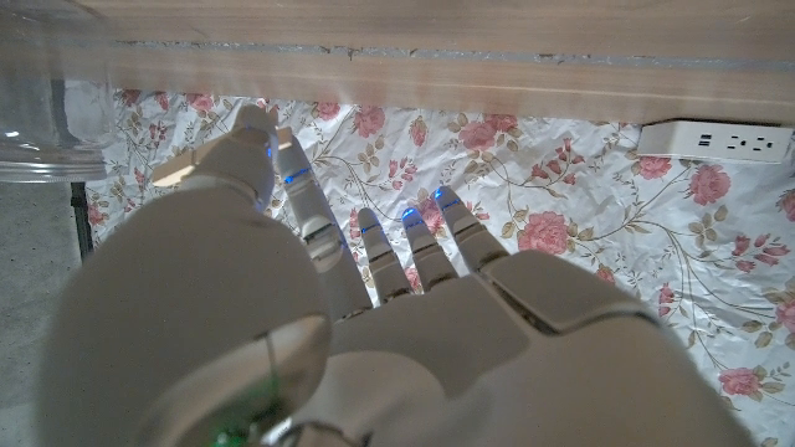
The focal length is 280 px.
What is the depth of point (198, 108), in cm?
59.8
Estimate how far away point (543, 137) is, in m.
0.483
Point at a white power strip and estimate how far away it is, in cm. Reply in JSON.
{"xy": [675, 138], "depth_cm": 39.8}
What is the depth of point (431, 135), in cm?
51.0
